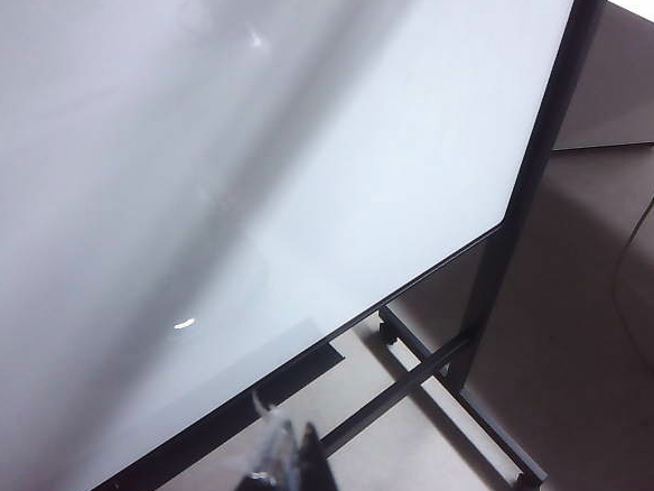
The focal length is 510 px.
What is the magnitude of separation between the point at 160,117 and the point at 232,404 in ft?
1.19

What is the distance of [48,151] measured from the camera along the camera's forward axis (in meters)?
0.28

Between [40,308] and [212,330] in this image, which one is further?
[212,330]

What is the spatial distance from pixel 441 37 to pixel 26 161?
0.30m

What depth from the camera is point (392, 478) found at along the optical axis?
116.1cm

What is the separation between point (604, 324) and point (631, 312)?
0.312 feet

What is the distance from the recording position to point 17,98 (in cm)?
25.3

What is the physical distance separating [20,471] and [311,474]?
0.45 metres

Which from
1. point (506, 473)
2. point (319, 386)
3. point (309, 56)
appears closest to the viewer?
point (309, 56)

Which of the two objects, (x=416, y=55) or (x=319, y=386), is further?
(x=319, y=386)

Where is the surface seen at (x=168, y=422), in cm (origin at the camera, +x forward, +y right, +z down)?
(51.9, -15.8, 17.6)

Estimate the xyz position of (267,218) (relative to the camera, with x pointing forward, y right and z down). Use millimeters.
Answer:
(413, -49, -22)

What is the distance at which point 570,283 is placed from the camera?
4.824 ft

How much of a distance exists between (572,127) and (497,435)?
113.9 centimetres

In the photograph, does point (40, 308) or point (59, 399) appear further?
point (59, 399)

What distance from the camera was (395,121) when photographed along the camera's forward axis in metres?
0.43

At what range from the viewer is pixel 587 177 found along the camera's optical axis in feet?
5.71

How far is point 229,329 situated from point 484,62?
0.34 m

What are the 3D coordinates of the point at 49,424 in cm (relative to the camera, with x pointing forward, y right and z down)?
(41.7, -22.1, 14.2)

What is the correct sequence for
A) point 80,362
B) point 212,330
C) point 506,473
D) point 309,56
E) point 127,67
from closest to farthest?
point 127,67 < point 309,56 < point 80,362 < point 212,330 < point 506,473

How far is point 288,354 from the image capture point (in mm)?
582

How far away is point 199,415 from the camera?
547 mm

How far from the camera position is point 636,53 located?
1506 millimetres
